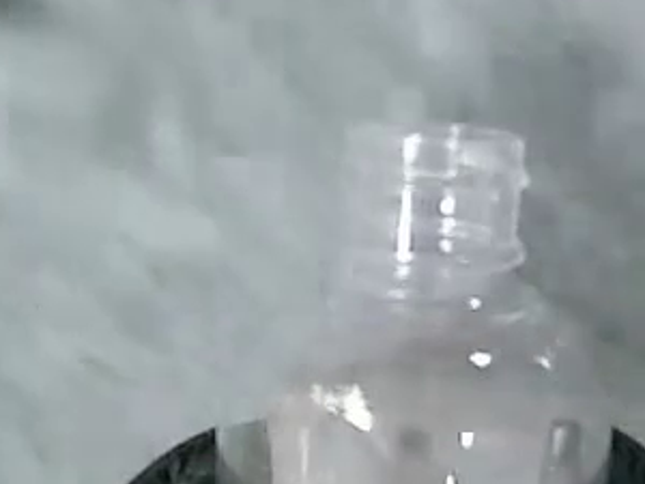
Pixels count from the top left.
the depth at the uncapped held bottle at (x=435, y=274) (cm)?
11
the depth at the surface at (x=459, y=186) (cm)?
12
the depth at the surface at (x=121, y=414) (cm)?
14
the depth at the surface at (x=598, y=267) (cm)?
12
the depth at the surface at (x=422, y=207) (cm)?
11
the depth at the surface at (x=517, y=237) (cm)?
12
